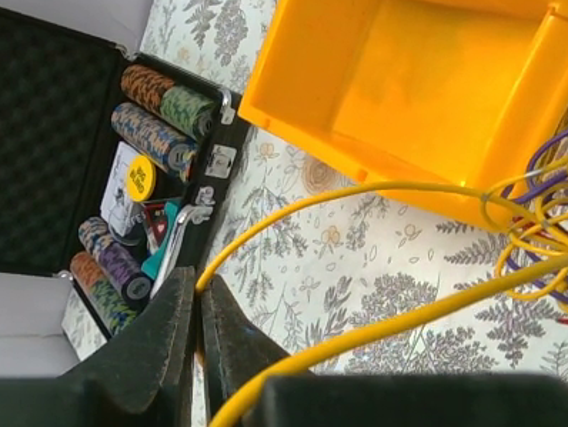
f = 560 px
[INFO] depth difference (the surface at (40, 317) farther than the surface at (94, 57)): 146 mm
[INFO] the surface at (226, 32) rearward offset from the surface at (488, 313): 217 mm
[INFO] further back: the surface at (137, 390) or the surface at (9, 207): the surface at (9, 207)
[INFO] camera range to the surface at (147, 244): 589 mm
